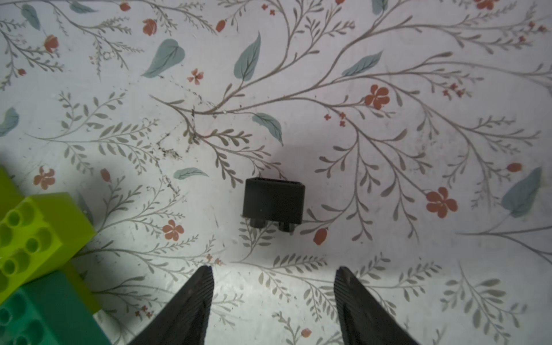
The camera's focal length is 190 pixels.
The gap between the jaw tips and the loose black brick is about 3.5 cm.
